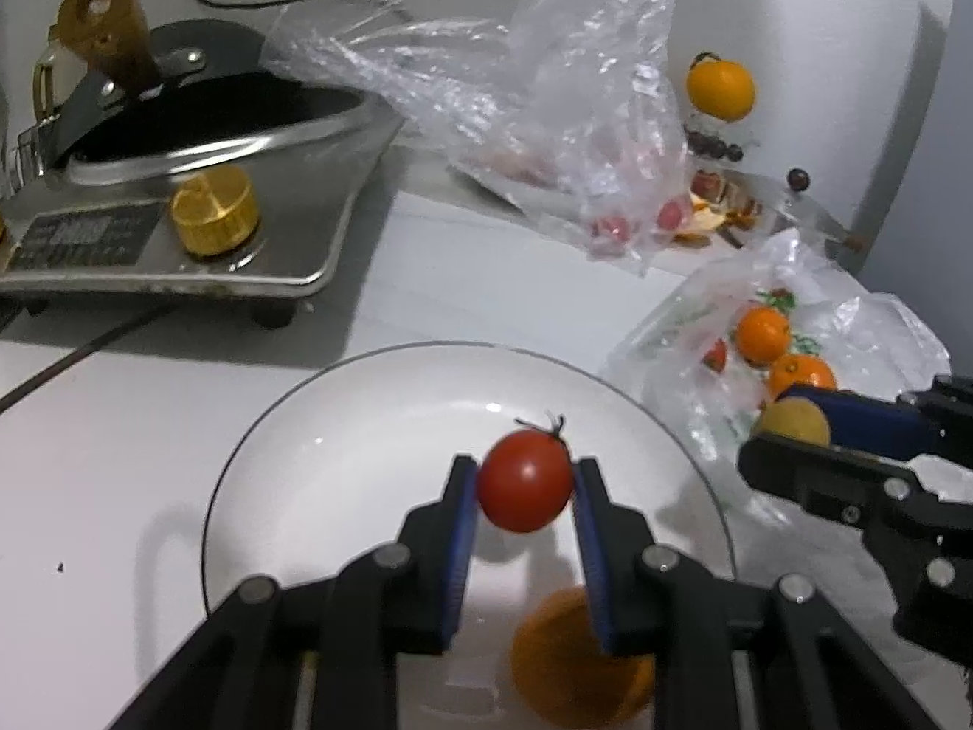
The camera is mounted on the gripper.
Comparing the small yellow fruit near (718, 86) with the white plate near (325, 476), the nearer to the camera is the white plate.
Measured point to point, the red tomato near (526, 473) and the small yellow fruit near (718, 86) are fifty-eight centimetres apart.
